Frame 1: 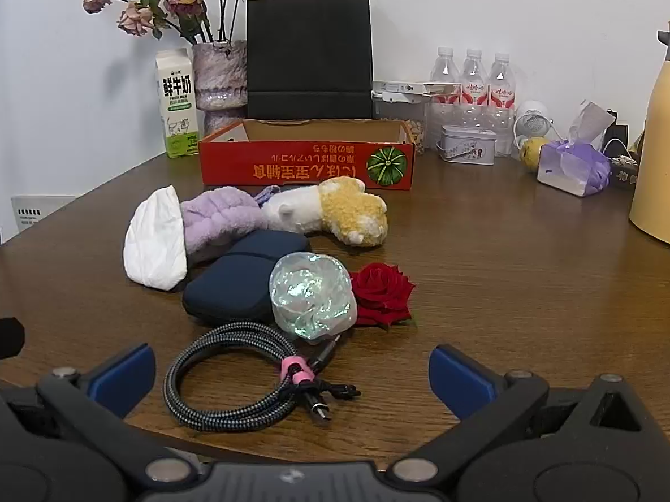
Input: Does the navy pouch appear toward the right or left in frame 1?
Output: Left
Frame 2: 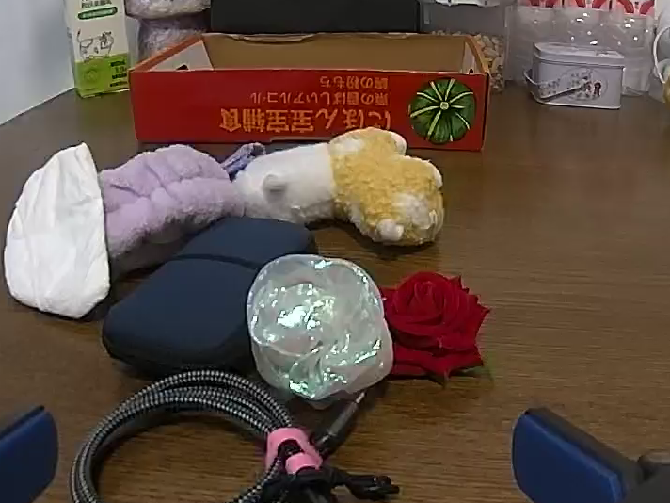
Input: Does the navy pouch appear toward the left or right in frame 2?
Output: Left
